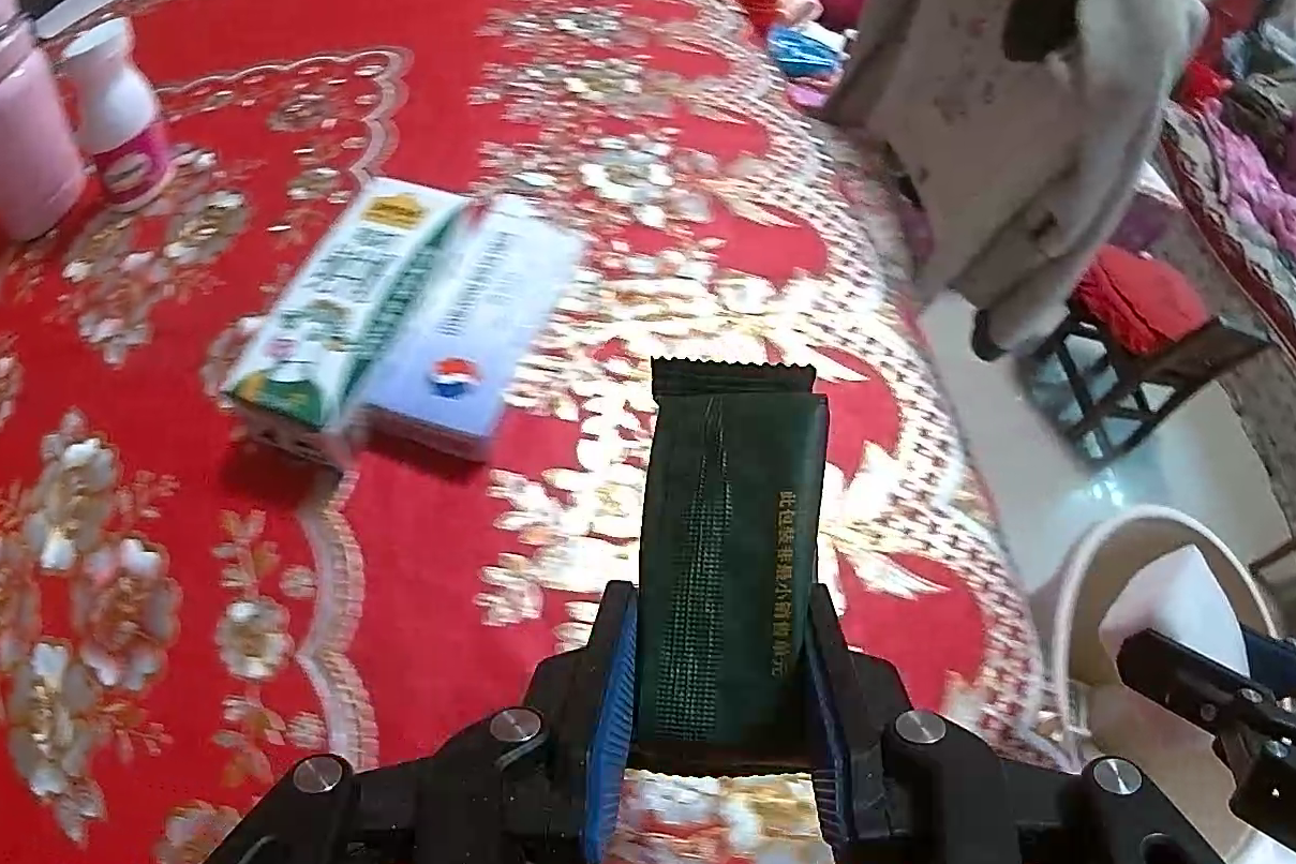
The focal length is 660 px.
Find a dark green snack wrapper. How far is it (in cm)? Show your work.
Location: (738, 445)
Endpoints: (640, 551), (814, 563)
Size in the image = √((814 − 640)² + (563 − 551)²) = 174 px
Actual size ≈ 3.0 cm
Depth = focal length × actual size ÷ size in the image = 660 × 3.0 ÷ 174 = 11.4 cm
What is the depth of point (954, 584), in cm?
25.2
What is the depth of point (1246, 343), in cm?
104.5
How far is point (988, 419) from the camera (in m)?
1.380
